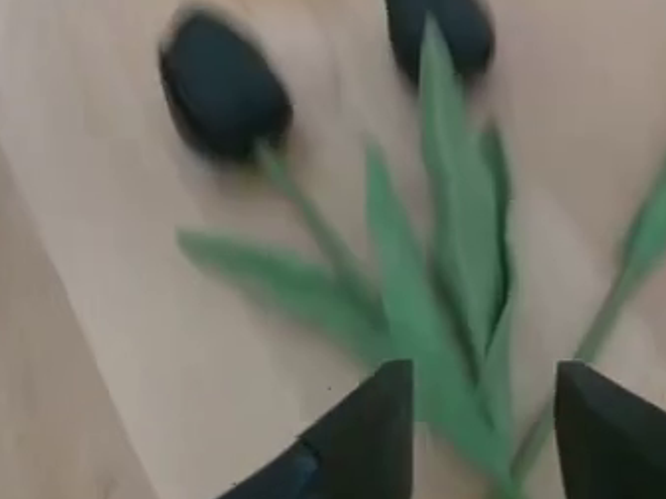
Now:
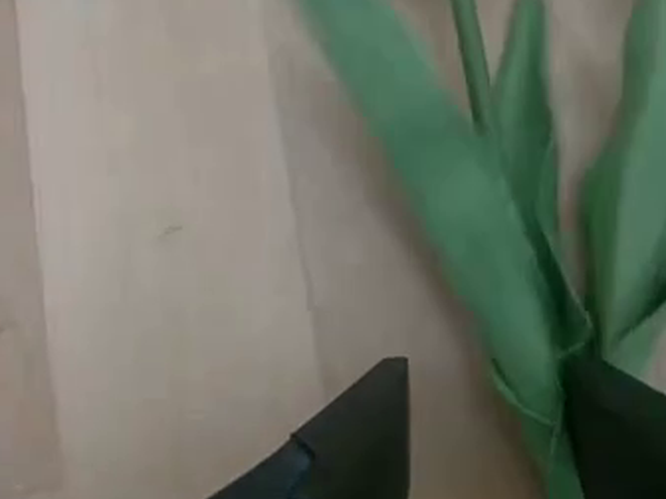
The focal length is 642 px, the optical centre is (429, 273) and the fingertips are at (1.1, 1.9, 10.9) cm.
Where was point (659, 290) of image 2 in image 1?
[499, 305]
